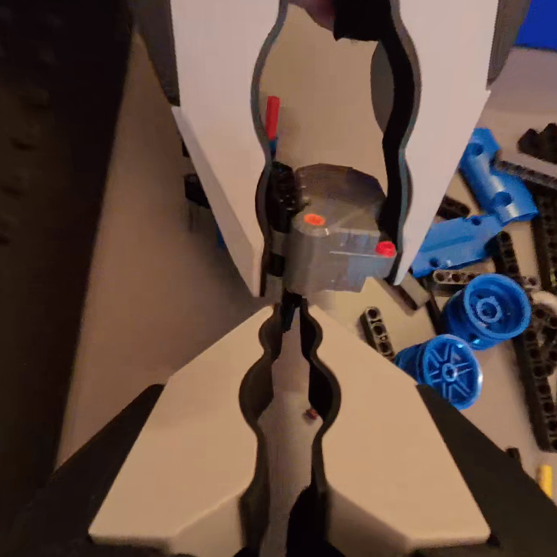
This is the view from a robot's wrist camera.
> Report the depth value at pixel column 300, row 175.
14.6 centimeters
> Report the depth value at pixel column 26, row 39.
20.9 centimeters
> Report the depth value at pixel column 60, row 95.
19.9 centimeters
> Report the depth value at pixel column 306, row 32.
26.5 centimeters
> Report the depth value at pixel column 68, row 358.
15.9 centimeters
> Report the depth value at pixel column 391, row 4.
10.7 centimeters
